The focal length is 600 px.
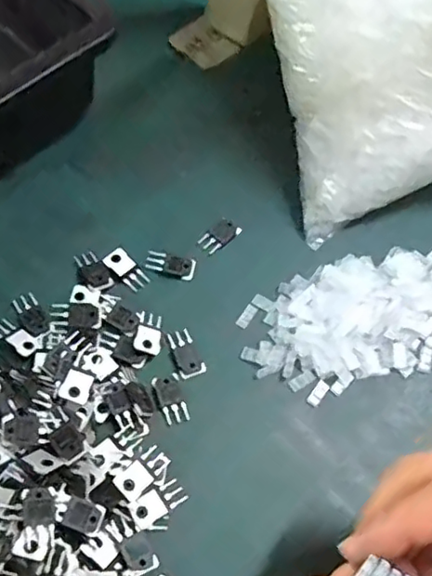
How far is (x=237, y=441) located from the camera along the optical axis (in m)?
0.337

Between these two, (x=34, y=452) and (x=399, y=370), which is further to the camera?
(x=399, y=370)

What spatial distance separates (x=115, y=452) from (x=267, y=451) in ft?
0.285

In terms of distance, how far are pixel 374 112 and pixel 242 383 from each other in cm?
18.5

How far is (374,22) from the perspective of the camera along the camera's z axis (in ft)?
1.243

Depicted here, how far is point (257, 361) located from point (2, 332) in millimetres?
155

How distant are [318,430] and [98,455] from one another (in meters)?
0.128

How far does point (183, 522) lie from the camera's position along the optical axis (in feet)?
1.007

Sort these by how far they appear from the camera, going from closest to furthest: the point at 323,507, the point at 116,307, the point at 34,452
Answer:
the point at 34,452 < the point at 323,507 < the point at 116,307

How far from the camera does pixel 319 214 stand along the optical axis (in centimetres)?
41.3

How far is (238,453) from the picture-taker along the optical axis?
0.333 metres

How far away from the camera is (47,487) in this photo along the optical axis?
0.932ft

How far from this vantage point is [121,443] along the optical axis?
32.4 centimetres

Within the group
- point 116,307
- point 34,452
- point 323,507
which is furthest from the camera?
point 116,307

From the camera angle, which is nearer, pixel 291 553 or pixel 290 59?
pixel 291 553

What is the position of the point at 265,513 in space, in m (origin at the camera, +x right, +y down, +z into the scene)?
(0.027, 0.124, 0.319)

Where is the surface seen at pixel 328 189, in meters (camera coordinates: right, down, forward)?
(0.074, -0.064, 0.409)

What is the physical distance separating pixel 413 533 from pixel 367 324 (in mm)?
166

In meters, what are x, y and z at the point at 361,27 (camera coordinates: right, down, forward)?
(0.087, -0.155, 0.382)

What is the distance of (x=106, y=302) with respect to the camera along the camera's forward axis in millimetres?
367

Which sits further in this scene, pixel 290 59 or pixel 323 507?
pixel 290 59

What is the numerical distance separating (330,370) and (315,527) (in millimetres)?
92

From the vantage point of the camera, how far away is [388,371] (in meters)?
0.369
